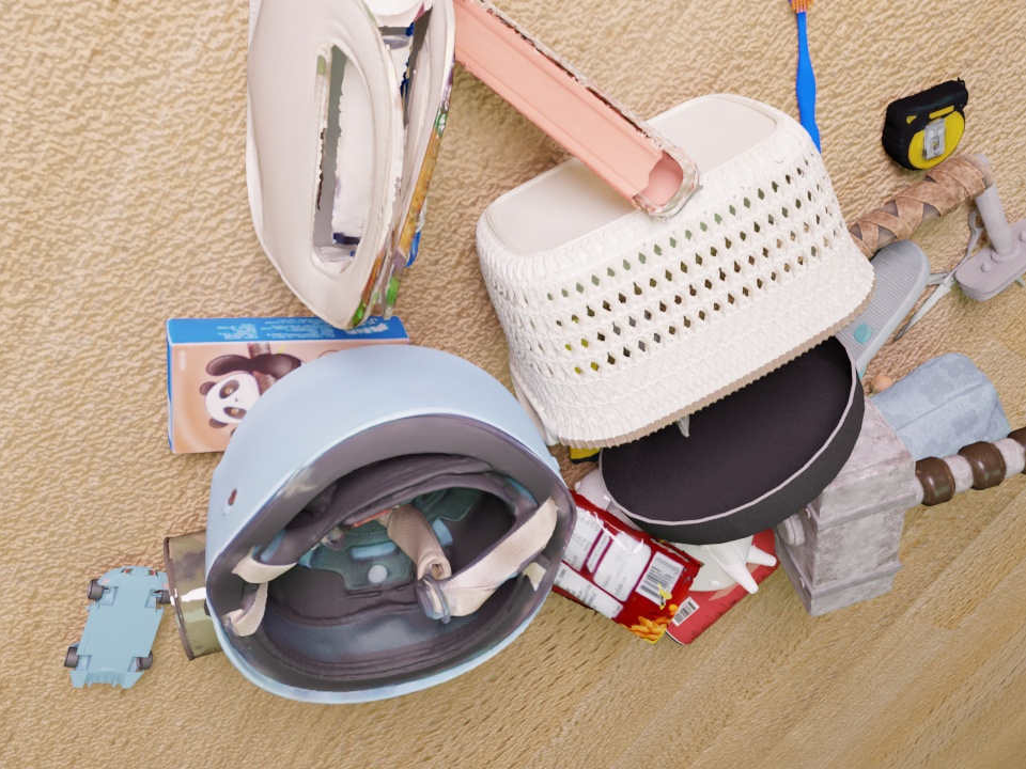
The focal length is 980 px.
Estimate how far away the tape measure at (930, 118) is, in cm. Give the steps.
Endpoints: (925, 89), (925, 169)
Physical size ≈ 6.1 cm
Size in the image = 169 - 89 = 80 px
Depth = focal length · physical size / size in the image = 980 · 6.1 / 80 = 74.7 cm
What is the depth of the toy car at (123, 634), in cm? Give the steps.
Endpoints: (136, 565), (102, 683)
Physical size ≈ 9.2 cm
Size in the image = √((136 - 102)² + (683 - 565)²) = 123 px
Depth = focal length · physical size / size in the image = 980 · 9.2 / 123 = 73.3 cm
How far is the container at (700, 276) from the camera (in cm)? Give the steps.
Endpoints: (506, 347), (832, 183)
Physical size ≈ 23.6 cm
Size in the image = √((832 - 506)² + (347 - 183)²) = 365 px
Depth = focal length · physical size / size in the image = 980 · 23.6 / 365 = 63.4 cm
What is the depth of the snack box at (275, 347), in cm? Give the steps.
Endpoints: (165, 341), (409, 339)
Physical size ≈ 16.4 cm
Size in the image = √((409 - 165)² + (341 - 339)²) = 244 px
Depth = focal length · physical size / size in the image = 980 · 16.4 / 244 = 65.9 cm
